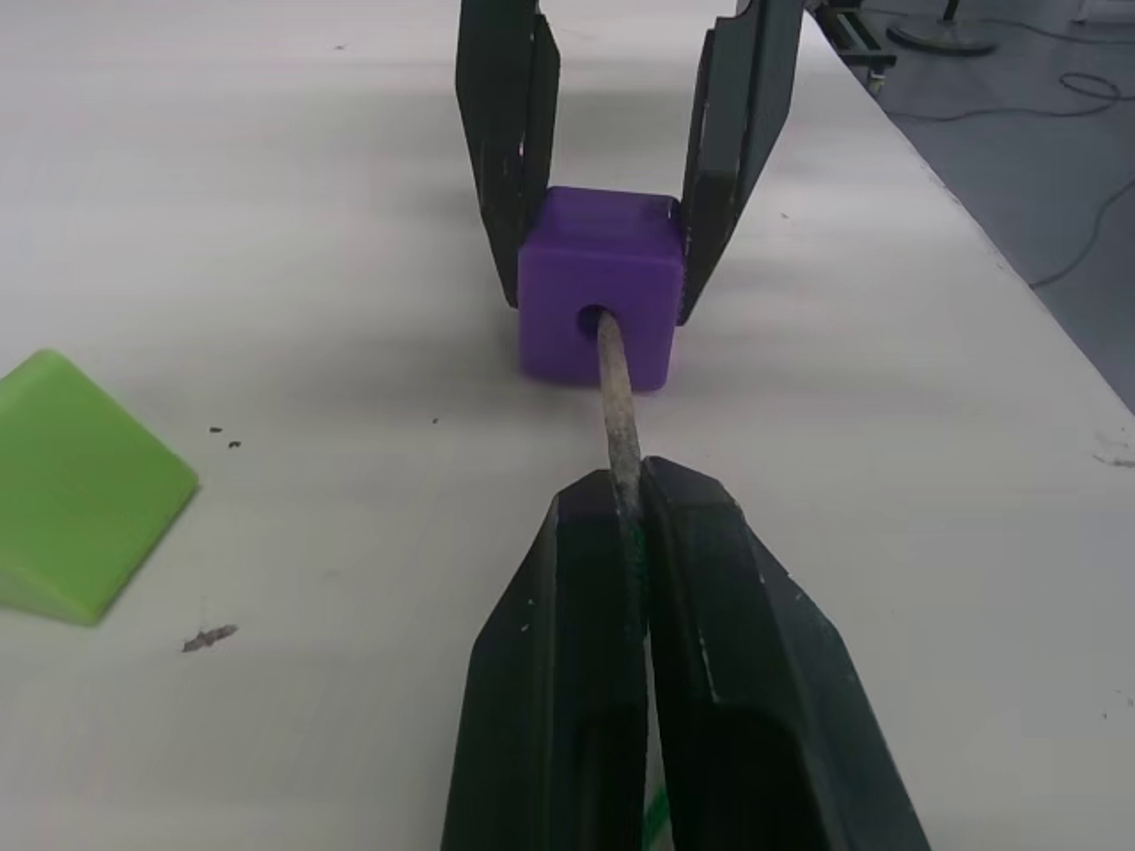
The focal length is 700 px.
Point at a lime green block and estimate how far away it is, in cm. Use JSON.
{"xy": [93, 488], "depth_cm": 10.3}
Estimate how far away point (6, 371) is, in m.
0.141
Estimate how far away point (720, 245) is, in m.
0.126
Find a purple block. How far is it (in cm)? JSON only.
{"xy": [600, 249], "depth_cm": 12.3}
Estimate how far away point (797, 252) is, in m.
0.174
